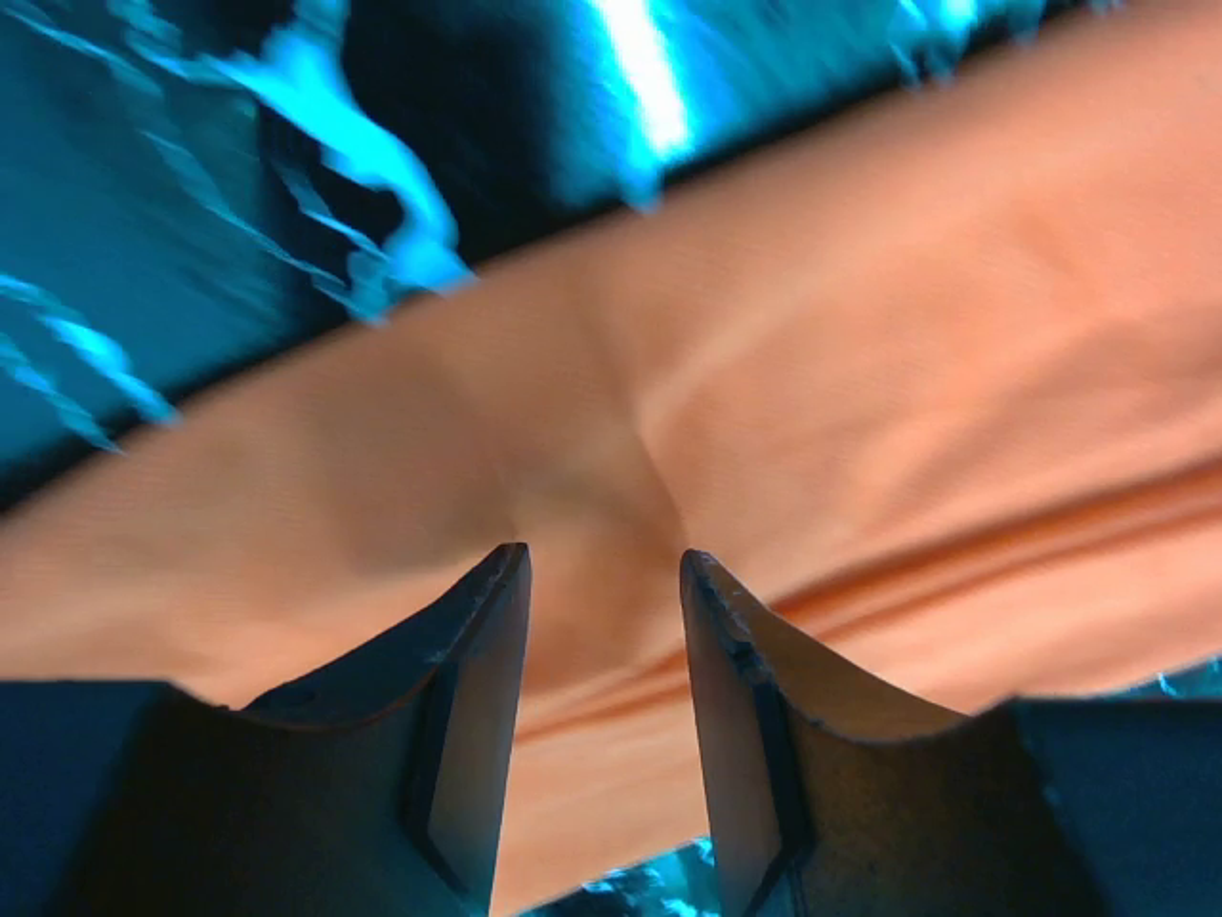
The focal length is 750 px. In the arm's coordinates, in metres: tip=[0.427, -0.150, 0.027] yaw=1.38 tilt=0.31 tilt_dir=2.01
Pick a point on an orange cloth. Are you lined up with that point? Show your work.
Orange cloth: pixel (898, 367)
Spot straight below the gripper: (590, 521)
Gap right in the picture ≈ 0.061 m
Gap up in the picture ≈ 0.032 m
Picture right, in the arm's axes = (cos(yaw), sin(yaw)) = (cos(1.38), sin(1.38)) = (0.190, 0.982)
Picture up, in the arm's axes = (-sin(yaw), cos(yaw)) = (-0.982, 0.190)
Move = gap right * picture right + gap up * picture up = 0.061 * (0.190, 0.982) + 0.032 * (-0.982, 0.190) = (-0.020, 0.066) m
Target = tip + move = (0.427, -0.150) + (-0.020, 0.066) = (0.407, -0.084) m
Length of the move = sqrt((-0.020)^2 + 0.066^2) = 0.069 m
Lined up (within 0.02 m)? 0.069 >= 0.02, so no
